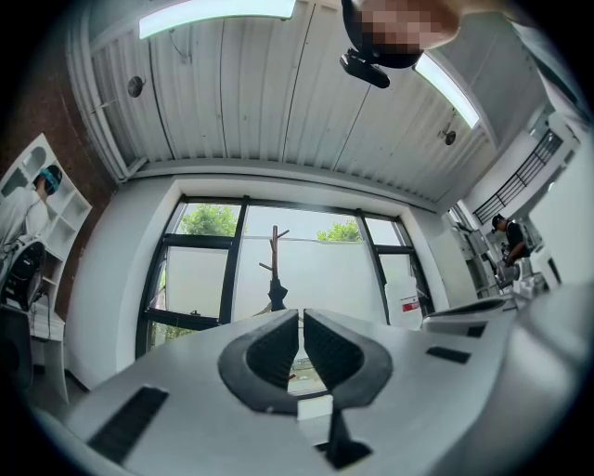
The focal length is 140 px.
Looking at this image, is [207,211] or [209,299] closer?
[209,299]

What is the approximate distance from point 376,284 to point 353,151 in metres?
1.71

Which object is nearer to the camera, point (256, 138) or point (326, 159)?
point (256, 138)

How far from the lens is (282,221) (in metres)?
1.81

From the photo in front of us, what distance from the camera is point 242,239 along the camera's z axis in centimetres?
152.6

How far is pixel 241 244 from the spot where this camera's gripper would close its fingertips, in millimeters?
1516

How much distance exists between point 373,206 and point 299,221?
1.22 metres

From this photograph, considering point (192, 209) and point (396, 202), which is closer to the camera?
point (192, 209)

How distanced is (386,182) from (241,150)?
7.169 ft

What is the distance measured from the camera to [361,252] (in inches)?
68.94

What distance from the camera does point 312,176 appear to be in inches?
66.23

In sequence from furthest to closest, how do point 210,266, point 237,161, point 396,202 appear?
point 396,202
point 237,161
point 210,266

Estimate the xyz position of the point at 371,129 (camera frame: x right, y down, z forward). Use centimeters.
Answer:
(87.6, -127.3, 129.5)

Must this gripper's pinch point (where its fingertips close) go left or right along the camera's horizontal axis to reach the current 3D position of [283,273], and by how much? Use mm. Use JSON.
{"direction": "left", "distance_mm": 155}

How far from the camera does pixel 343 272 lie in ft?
5.13

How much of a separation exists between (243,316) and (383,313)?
1.50m

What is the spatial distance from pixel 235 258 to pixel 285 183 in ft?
3.45

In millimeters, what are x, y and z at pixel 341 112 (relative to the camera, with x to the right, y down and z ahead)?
(466, -1335, 1169)

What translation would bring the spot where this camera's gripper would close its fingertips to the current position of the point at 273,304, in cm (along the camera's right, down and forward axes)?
(-12.7, 27.8, 53.7)

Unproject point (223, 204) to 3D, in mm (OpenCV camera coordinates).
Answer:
(-1033, -451, 1785)

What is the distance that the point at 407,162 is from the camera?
160.5cm

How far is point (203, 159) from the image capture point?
4.874ft

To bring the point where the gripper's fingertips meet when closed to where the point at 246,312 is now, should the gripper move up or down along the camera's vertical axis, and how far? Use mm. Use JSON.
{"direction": "down", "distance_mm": 657}

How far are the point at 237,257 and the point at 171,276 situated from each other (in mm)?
848

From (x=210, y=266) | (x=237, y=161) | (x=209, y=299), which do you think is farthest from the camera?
(x=237, y=161)

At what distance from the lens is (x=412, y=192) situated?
82.86 inches

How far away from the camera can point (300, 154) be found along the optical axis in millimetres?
1618
